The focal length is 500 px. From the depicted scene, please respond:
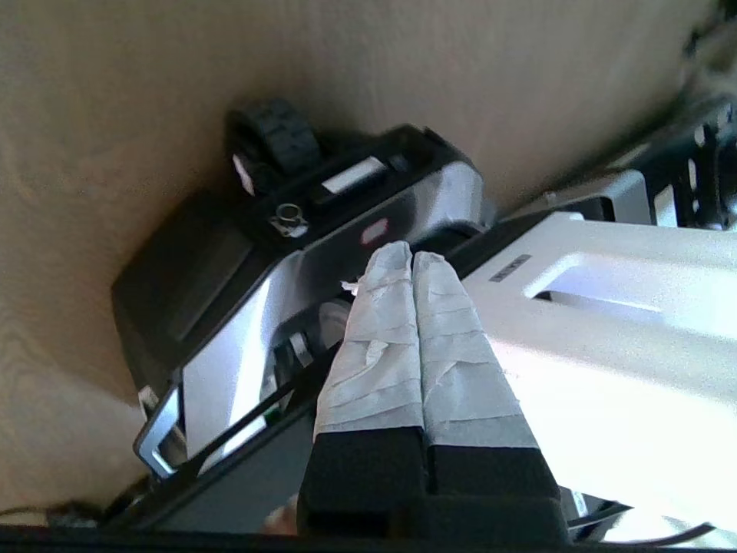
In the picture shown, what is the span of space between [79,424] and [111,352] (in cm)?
12.3

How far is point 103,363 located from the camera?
66.3 centimetres

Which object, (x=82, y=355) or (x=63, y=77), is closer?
(x=63, y=77)

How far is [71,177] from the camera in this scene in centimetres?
50.9

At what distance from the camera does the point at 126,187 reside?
0.560m

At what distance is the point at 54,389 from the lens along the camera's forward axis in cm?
63.4

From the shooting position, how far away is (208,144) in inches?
23.78

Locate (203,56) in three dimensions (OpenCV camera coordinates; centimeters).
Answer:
(-17.9, -23.8, 53.5)

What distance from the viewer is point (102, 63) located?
0.472 m

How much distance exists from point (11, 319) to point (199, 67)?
1.154 ft

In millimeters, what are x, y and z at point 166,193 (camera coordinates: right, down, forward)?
(-246, -101, 599)

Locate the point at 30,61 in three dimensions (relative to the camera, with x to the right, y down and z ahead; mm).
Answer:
(-301, -191, 435)

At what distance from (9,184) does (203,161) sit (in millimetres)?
208

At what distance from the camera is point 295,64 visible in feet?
2.073

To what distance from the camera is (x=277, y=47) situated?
59.6 centimetres

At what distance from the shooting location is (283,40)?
59.8 centimetres

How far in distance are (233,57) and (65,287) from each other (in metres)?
0.330

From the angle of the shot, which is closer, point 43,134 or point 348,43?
point 43,134

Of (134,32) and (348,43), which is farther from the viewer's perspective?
(348,43)

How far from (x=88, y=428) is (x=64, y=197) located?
363 mm

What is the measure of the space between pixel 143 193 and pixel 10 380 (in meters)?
0.281
